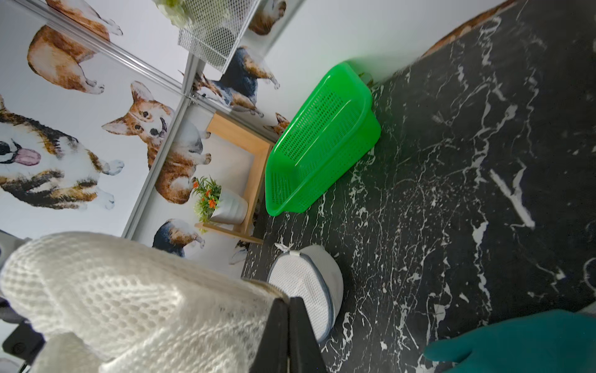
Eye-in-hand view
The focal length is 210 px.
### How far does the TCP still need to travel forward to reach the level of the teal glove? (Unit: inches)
2.4 inches

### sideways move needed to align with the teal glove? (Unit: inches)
Right 9.3 inches

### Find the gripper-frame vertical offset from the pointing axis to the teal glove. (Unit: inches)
Down 4.8 inches

